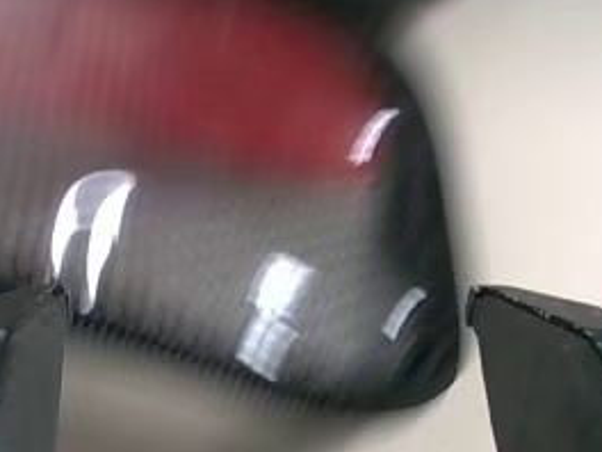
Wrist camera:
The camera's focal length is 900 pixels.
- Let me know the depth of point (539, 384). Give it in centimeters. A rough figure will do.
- approx. 9 centimeters
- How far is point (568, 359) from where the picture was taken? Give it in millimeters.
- approx. 83 millimeters
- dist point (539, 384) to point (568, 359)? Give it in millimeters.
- approx. 8 millimeters
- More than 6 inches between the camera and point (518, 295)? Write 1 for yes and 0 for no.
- 0
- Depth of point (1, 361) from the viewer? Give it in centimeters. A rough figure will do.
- approx. 7 centimeters
